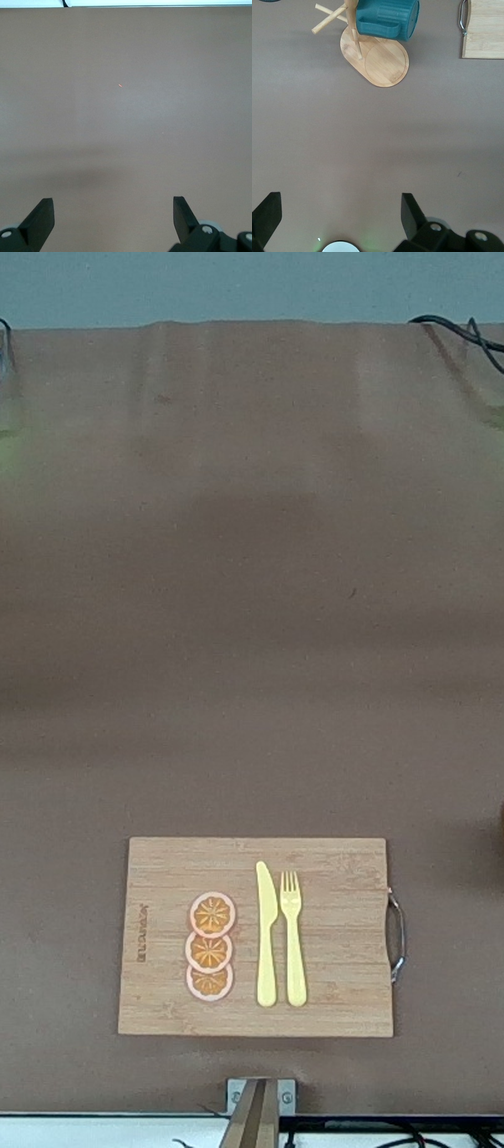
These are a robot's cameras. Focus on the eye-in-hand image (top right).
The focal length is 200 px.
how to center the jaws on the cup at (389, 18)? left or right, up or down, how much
right by 0.070 m, up by 0.234 m
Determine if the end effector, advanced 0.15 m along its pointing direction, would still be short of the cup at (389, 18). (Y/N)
Y
